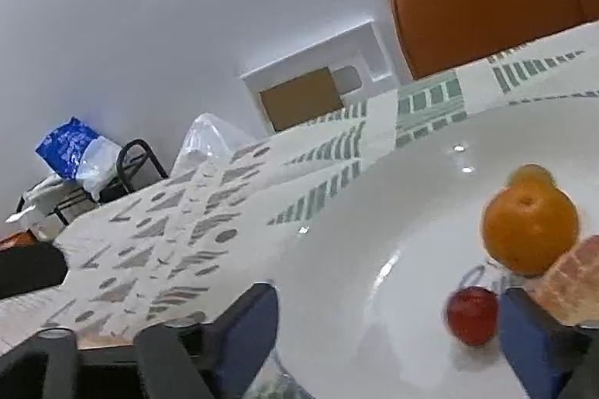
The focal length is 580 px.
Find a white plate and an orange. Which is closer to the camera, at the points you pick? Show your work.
White plate: at (366, 281), depth: about 28.6 cm
Orange: at (530, 221), depth: about 23.3 cm
Depths: 23.3 < 28.6
Closer to the camera: orange
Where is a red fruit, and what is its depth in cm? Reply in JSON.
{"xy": [474, 305], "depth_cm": 22.2}
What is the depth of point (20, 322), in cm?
44.5
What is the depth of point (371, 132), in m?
0.457
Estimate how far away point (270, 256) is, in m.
0.362
